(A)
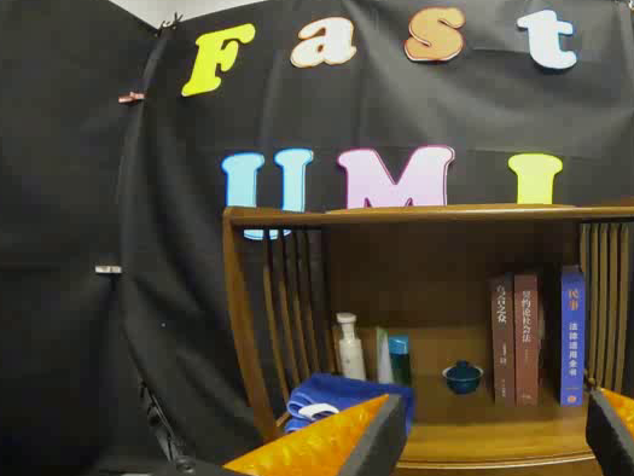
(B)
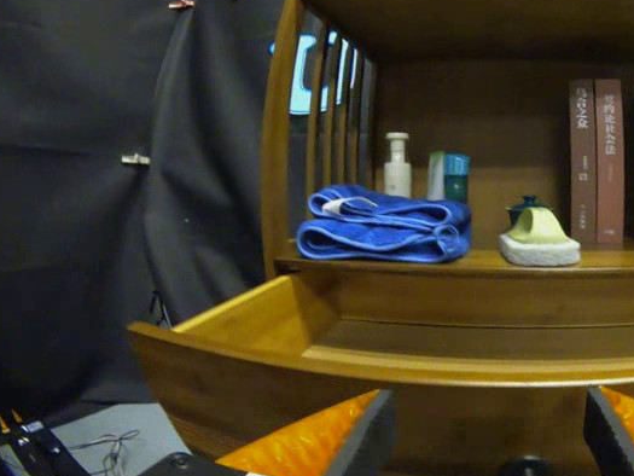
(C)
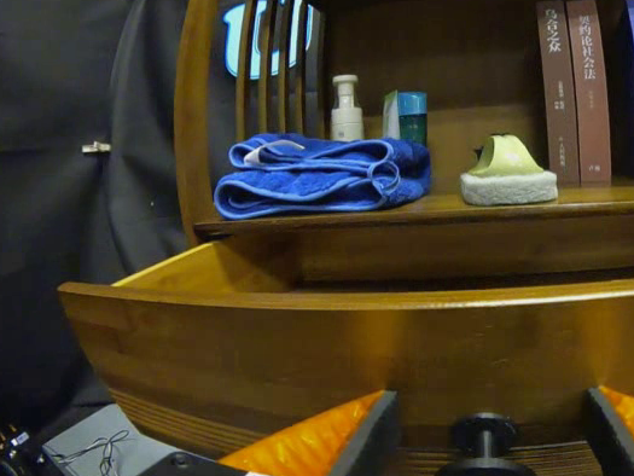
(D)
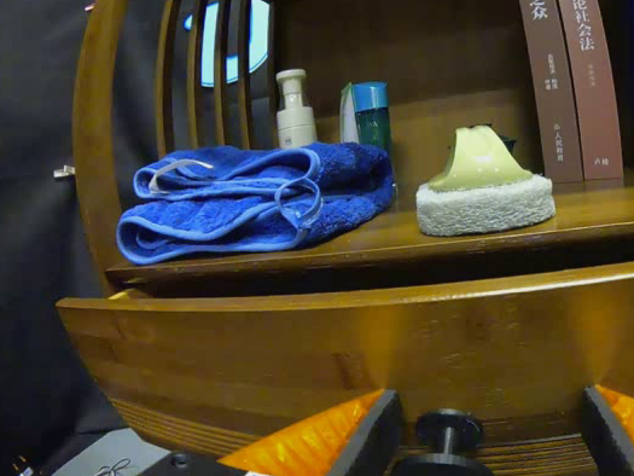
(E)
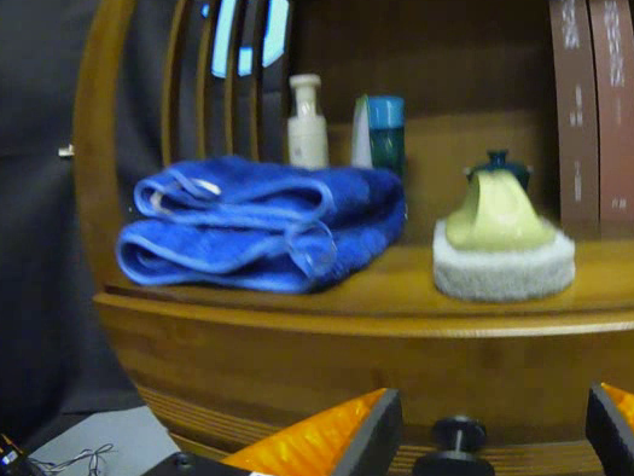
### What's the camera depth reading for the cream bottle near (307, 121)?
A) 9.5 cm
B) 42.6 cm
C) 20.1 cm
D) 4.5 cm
B

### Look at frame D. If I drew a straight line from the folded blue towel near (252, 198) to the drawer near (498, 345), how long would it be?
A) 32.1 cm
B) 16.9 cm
B

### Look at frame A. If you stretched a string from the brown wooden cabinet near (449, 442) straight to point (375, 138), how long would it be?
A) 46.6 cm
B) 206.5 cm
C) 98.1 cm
C

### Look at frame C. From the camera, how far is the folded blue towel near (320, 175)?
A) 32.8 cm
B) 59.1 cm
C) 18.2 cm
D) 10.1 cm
A

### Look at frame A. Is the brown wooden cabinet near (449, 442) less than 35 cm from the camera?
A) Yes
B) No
B

